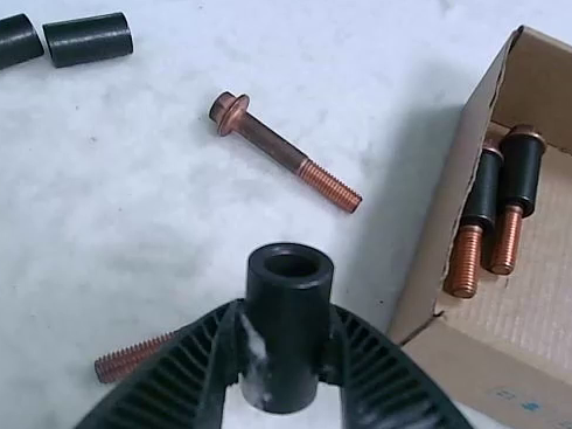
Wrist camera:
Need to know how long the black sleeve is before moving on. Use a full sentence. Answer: Measured end to end, the black sleeve is approximately 42 mm.
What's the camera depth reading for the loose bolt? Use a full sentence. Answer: The camera is separated from the loose bolt by 225 mm.
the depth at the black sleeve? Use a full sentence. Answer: From where the picture was taken, the black sleeve is about 119 mm away.
